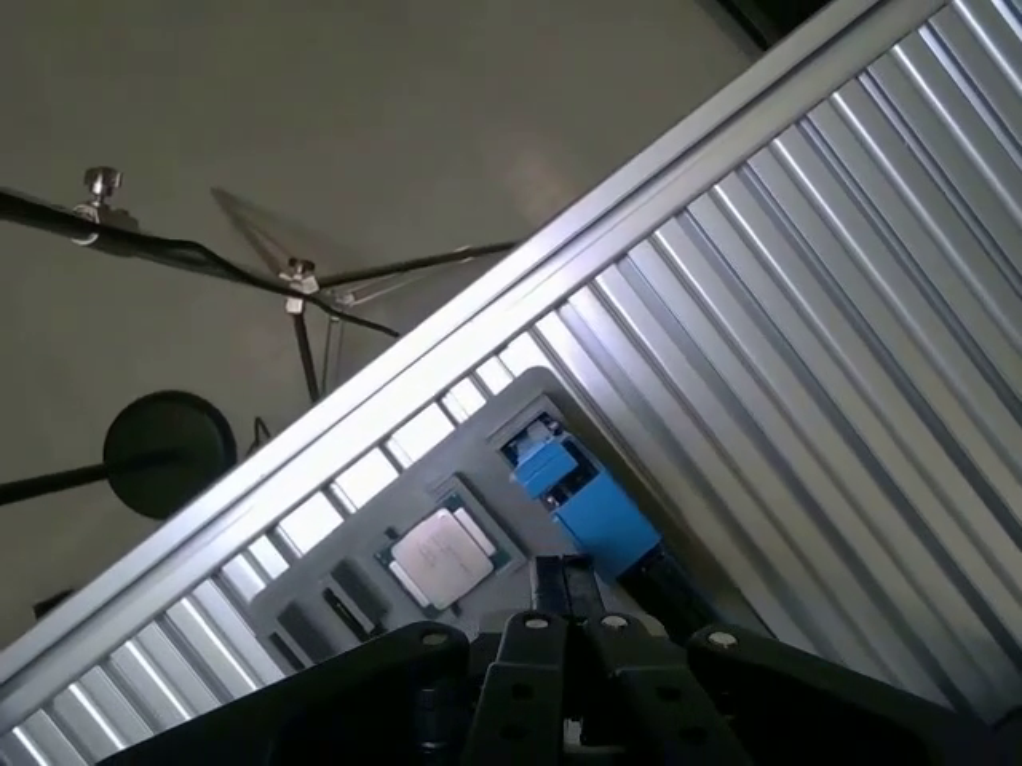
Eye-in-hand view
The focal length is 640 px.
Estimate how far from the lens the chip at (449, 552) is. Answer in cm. Its depth is about 31.9 cm.
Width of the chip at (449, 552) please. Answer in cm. Approximately 4.3 cm.
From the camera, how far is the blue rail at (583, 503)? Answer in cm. Somewhere near 18.2 cm.
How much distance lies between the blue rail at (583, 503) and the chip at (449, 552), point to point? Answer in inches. It's about 6.1 in.
